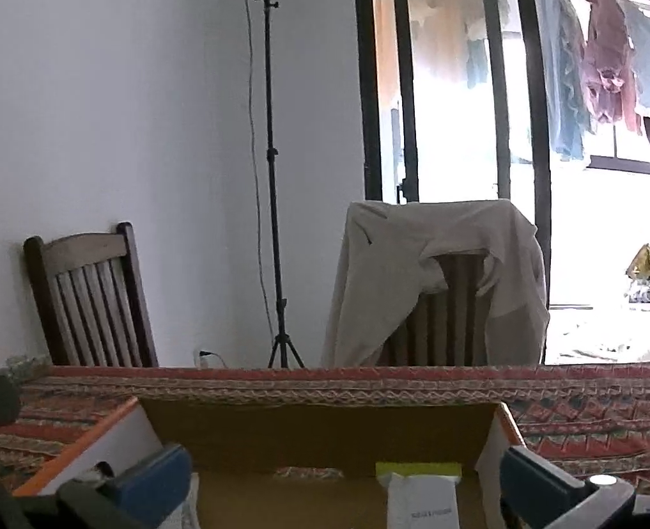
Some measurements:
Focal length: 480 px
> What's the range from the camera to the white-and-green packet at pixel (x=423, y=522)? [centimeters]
The white-and-green packet at pixel (x=423, y=522) sits about 24.0 centimeters away.
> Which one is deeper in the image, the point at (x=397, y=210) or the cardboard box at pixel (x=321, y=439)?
the point at (x=397, y=210)
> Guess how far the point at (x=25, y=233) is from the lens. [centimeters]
84.4 centimeters from the camera.
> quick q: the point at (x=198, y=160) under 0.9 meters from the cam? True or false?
False
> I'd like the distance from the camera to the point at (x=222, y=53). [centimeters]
Approximately 188.2 centimeters.
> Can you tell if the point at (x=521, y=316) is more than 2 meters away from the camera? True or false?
False
